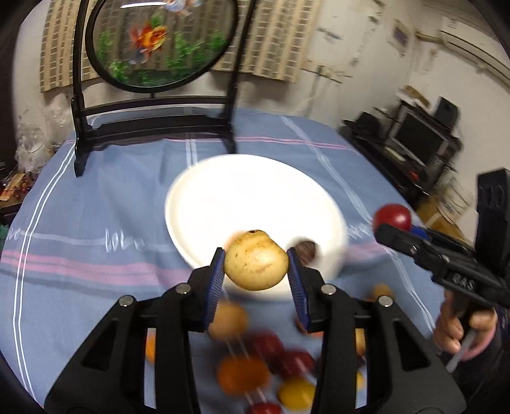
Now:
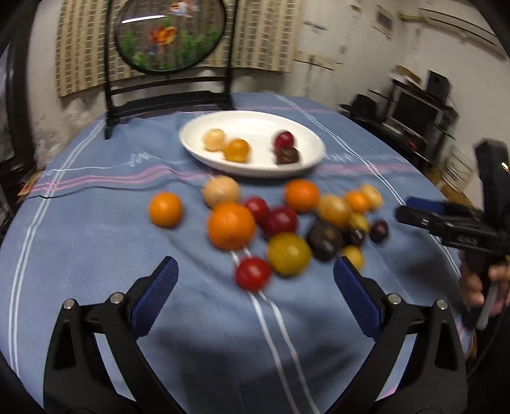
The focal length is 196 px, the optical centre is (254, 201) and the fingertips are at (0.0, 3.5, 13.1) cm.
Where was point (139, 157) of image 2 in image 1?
[114, 238]
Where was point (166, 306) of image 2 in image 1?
out of view
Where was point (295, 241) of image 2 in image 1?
[307, 387]
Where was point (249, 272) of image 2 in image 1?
out of view
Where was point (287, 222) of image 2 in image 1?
[303, 369]
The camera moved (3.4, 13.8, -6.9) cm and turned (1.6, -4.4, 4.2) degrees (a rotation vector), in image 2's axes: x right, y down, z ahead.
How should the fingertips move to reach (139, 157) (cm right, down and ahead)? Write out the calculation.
Match in image 1: (114, 238)
Lens distortion: too large to triangulate
Estimated depth: about 28.1 cm
Right of the camera: about -19.4 cm
Down from the camera: about -7.5 cm
Offset = (right, down, depth) - fingertips = (-19.4, -7.5, 28.1) - (0.0, 3.5, 13.1) = (-19.4, -11.0, 15.0) cm
Between the fingers? no
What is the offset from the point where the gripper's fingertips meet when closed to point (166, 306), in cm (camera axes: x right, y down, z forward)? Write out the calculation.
Match in image 1: out of view, so can't triangulate
Estimated depth: about 13.3 cm
Right of the camera: about -7.3 cm
Down from the camera: about 8.7 cm
Offset = (right, down, depth) - fingertips = (-7.3, 8.7, 13.3) - (0.0, 3.5, 13.1) = (-7.3, 5.2, 0.2) cm
Between the fingers? no
